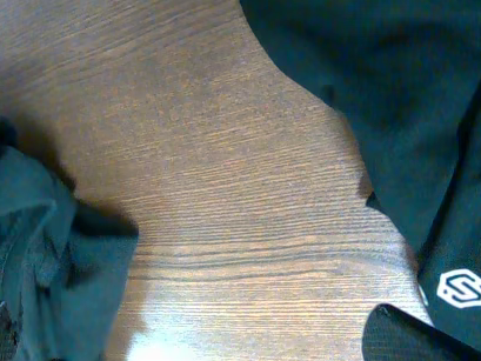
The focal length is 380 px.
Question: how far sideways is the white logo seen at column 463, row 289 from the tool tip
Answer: right: 14.2 centimetres

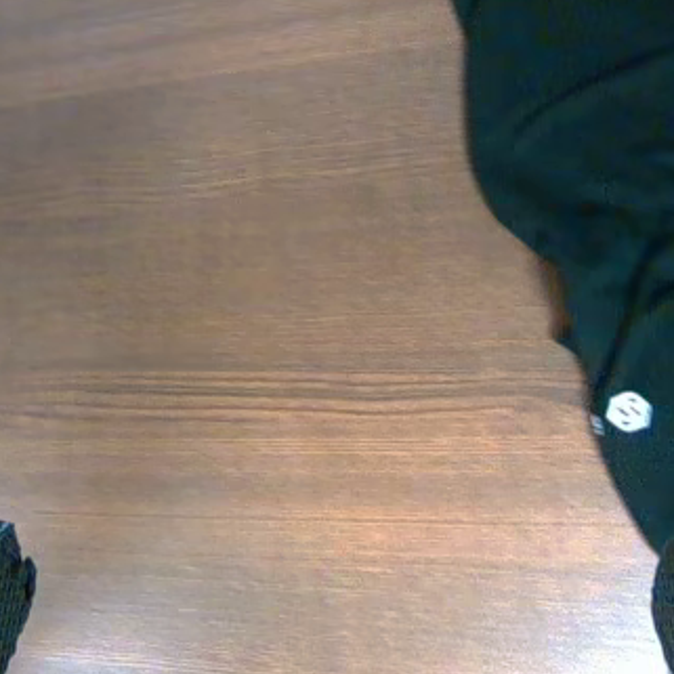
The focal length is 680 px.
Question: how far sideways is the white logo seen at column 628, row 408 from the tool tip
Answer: right: 17.7 centimetres

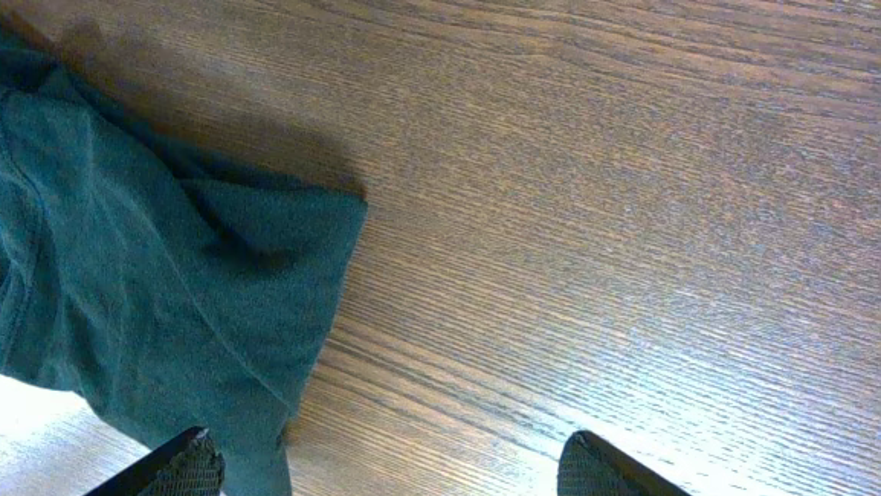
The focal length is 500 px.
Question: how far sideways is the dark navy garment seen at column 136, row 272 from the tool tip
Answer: left: 13.0 centimetres

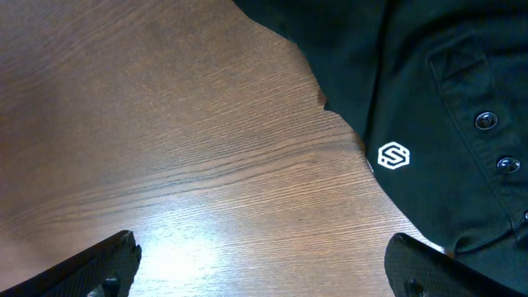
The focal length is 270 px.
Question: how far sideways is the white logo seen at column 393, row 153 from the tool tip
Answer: right: 9.7 centimetres

